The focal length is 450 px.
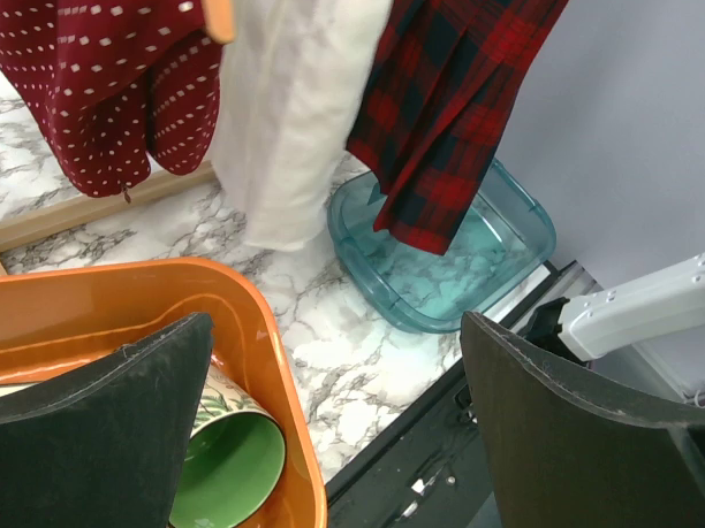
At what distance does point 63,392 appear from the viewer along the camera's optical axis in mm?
83

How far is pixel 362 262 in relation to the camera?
1.846 ft

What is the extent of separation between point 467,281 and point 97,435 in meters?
0.673

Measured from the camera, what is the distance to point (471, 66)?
43.4 centimetres

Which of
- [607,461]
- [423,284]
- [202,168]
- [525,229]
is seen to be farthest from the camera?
[525,229]

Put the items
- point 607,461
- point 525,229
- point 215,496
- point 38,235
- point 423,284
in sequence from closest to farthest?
point 607,461
point 215,496
point 38,235
point 423,284
point 525,229

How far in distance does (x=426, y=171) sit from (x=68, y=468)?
474 mm

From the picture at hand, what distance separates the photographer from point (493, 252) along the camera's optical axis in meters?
0.772

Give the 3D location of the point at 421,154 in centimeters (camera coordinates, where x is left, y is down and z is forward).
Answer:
(-7.6, -12.0, 49.7)

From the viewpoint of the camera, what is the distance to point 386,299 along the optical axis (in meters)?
0.560

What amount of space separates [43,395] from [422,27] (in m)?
0.484

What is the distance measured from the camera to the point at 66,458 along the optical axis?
0.250 ft

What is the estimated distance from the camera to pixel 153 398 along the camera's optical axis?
10.8cm

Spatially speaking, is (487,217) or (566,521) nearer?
(566,521)

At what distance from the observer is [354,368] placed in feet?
1.868

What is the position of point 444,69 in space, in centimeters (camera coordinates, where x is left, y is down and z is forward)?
(-9.3, -19.8, 45.9)

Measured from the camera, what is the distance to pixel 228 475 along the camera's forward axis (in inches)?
15.41

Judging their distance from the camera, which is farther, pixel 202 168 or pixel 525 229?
pixel 525 229

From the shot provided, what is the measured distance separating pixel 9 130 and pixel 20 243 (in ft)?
0.582

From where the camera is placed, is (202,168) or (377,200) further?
(377,200)

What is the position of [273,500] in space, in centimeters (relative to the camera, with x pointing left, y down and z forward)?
(6.8, 20.6, 38.7)

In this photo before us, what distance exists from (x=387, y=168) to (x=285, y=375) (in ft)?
1.013

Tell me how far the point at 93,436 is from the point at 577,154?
0.804 m
